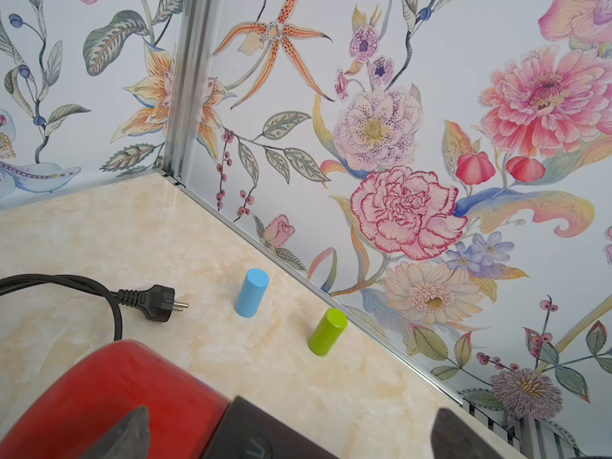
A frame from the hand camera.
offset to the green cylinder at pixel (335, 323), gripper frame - right by 53 millimetres, down by 159 millimetres, forward by 244 millimetres
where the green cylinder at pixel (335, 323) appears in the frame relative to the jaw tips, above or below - above
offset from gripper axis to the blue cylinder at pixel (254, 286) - left by 45 millimetres, down by 117 millimetres
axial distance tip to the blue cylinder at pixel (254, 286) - 256 millimetres
